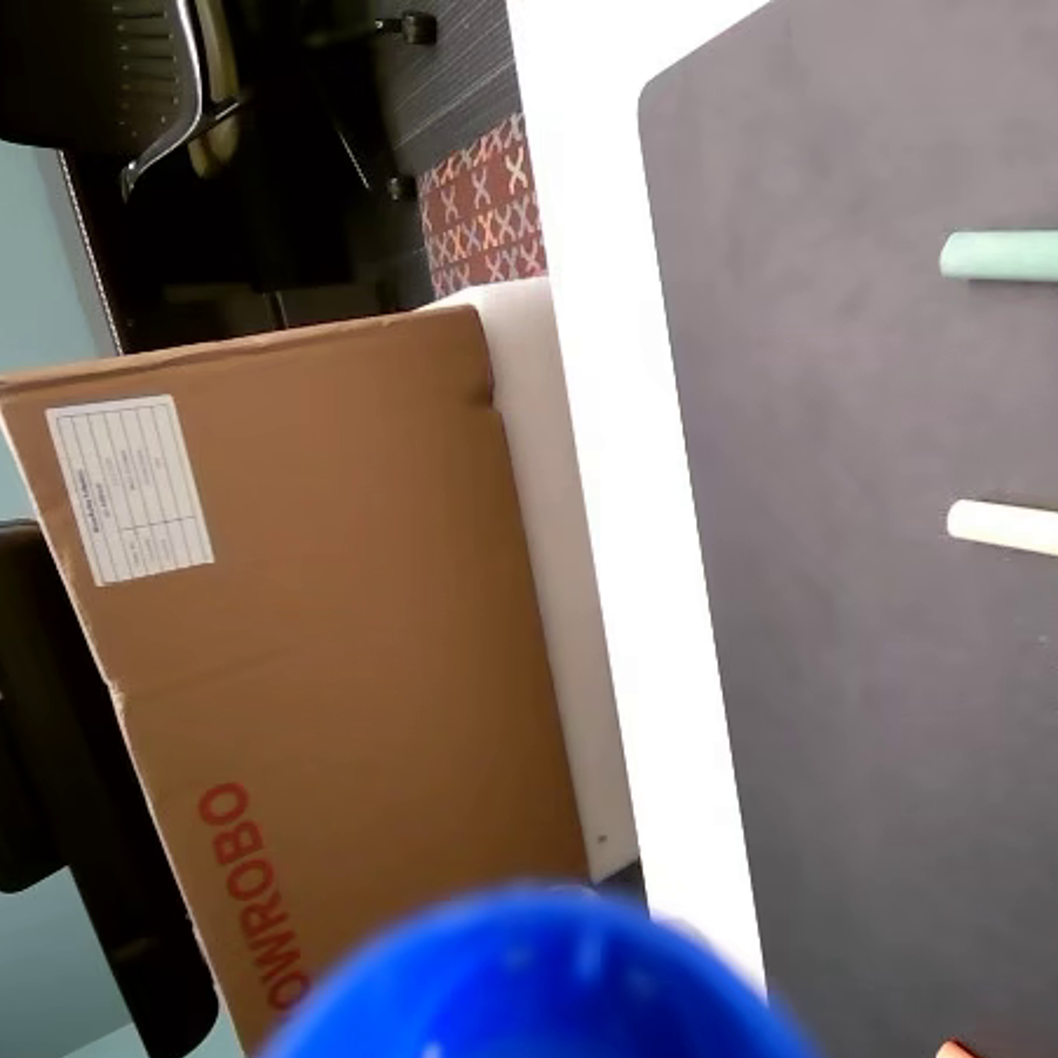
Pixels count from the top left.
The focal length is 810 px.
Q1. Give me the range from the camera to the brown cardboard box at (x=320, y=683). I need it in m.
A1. 0.423 m

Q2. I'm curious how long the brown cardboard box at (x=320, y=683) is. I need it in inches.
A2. 13.0 in

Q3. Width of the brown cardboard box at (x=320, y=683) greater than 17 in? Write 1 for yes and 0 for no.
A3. 0

